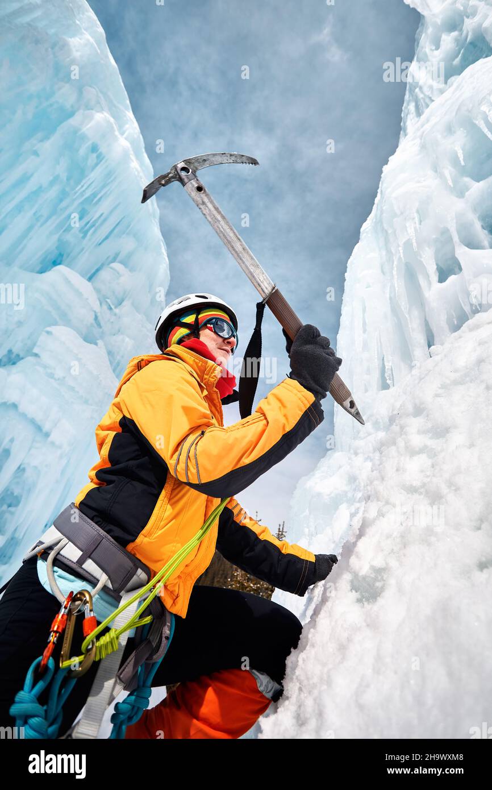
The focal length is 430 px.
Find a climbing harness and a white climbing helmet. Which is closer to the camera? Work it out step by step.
Climbing harness: at (109, 644), depth ≈ 70.4 cm
White climbing helmet: at (183, 308), depth ≈ 115.4 cm
Depths: 70.4 < 115.4
Answer: climbing harness
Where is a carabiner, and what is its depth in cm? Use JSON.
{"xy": [87, 630], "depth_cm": 68.4}
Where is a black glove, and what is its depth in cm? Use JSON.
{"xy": [313, 360], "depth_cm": 89.6}
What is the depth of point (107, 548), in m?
0.742
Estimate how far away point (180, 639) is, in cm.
85.2
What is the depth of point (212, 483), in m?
0.733
